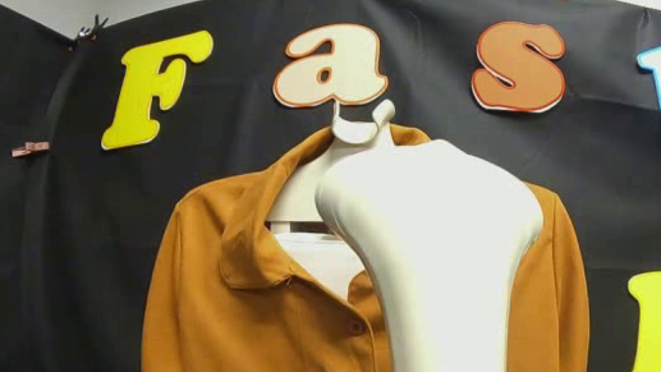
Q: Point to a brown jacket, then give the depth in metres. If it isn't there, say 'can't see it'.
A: (255, 349), 0.337 m
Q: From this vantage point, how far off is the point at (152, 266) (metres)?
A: Around 0.787 m
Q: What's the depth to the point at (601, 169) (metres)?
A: Around 0.687 m
